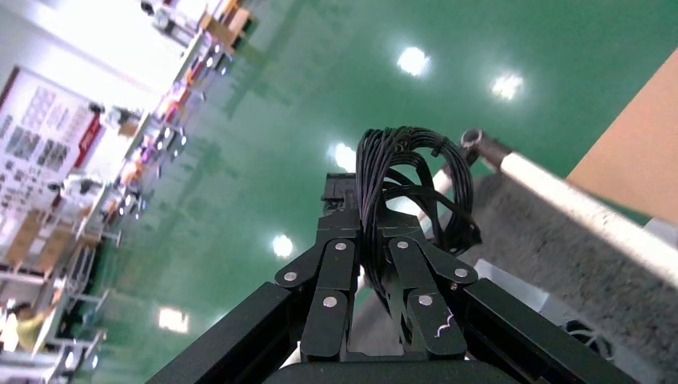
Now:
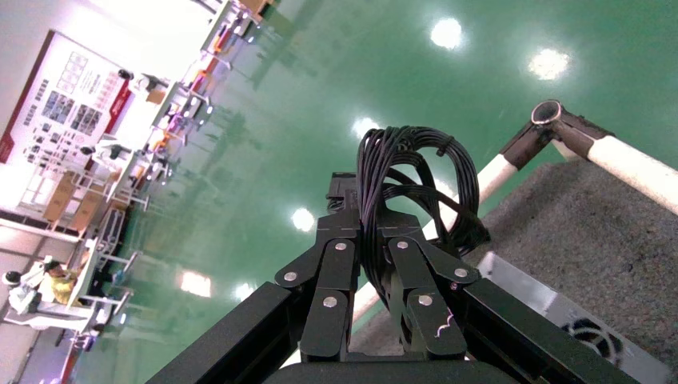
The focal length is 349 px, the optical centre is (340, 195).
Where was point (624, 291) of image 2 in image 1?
[536, 270]
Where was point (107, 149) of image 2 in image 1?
[76, 184]
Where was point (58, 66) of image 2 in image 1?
[24, 102]
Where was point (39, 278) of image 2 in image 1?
[1, 326]
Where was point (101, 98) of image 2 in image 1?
[69, 132]
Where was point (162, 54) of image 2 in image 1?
[134, 88]
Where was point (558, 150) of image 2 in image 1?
[484, 164]
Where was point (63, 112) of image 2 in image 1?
[28, 148]
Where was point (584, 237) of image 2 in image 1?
[508, 232]
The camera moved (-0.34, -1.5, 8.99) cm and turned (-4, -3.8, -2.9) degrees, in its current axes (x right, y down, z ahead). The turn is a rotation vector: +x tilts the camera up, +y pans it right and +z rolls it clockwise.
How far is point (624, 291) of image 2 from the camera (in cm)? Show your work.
In image 1: (536, 270)
Lens distortion: small
Without the rotation = (536, 270) rotated by (4, 3.8, 2.9) degrees = (561, 258)
Shift in x = 561 - 624 = -63 px
Pixels from centre = 561 - 340 = 221 px
Depth = (focal length * move right - pixels from centre * move ahead) / shift = (349 * (-0.34) - 221 * 8.99) / (-63) = (-118.66 - 1986.79) / (-63) = -2105.45 / (-63) = 33.4 cm
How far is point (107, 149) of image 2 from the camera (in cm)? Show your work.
In image 1: (76, 184)
Lens distortion: small
Without the rotation = (76, 184) rotated by (4, 3.8, 2.9) degrees = (111, 148)
Shift in x = 111 - 107 = 4 px, too small to triangulate
Depth ~ 557.7 cm
